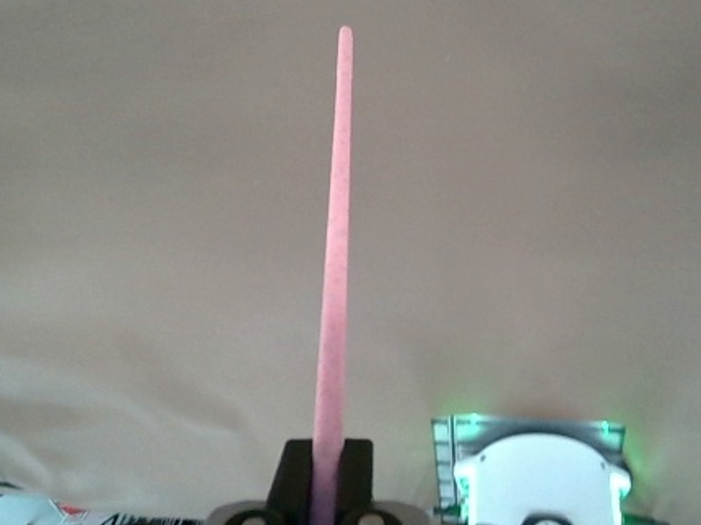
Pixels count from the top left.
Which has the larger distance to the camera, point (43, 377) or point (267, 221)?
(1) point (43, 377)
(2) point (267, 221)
1

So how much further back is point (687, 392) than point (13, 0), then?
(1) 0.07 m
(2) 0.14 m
2

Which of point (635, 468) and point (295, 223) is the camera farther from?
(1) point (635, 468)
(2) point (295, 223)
1

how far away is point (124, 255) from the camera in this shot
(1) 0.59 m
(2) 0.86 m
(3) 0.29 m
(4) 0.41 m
1

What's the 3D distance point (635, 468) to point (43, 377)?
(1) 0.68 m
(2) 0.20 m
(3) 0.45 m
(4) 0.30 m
1

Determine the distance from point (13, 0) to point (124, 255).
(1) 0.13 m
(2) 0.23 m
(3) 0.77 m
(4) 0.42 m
2

